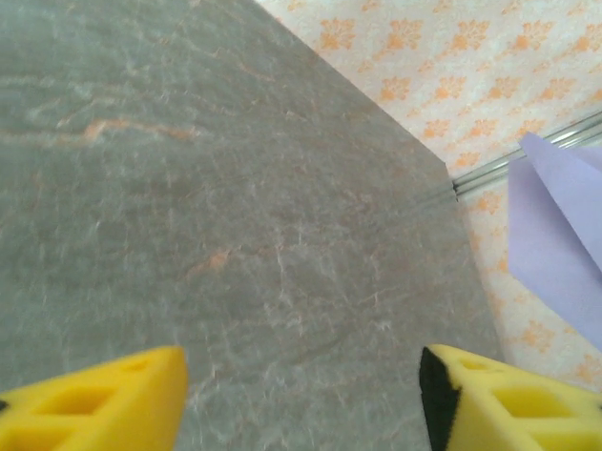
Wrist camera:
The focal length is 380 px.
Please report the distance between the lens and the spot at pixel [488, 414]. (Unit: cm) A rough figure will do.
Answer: 6cm
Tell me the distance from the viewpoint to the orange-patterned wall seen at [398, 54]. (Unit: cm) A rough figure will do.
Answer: 54cm
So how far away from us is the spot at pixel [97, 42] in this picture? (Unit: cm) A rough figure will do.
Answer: 26cm
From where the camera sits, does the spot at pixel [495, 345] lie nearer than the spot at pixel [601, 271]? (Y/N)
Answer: N
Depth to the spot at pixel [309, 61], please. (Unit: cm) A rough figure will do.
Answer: 49cm
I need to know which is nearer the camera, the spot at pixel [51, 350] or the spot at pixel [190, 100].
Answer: the spot at pixel [51, 350]
